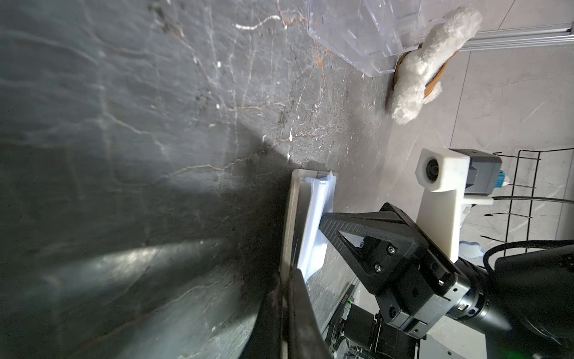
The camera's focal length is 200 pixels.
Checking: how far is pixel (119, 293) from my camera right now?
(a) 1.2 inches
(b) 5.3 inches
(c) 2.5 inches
c
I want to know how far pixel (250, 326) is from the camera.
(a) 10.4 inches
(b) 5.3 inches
b
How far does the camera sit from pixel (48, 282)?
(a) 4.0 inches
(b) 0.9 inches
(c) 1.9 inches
c
